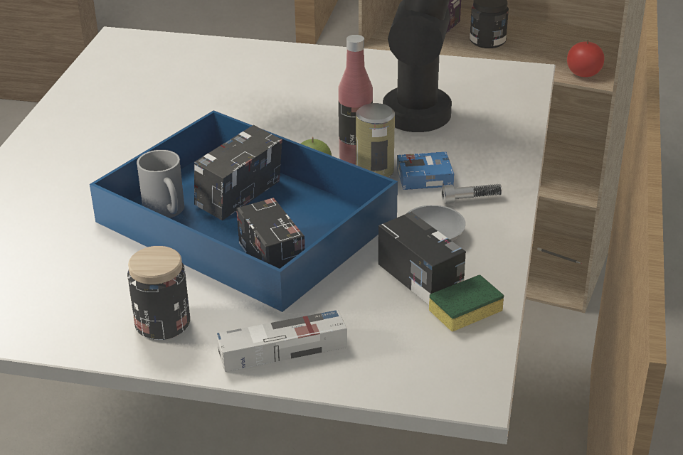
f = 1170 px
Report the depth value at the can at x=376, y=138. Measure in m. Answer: 1.97 meters.
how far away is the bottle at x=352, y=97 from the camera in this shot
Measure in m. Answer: 2.00 meters.
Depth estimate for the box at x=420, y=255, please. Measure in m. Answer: 1.72 meters.
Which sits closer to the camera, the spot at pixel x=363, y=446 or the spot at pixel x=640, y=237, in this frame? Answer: The spot at pixel x=640, y=237.
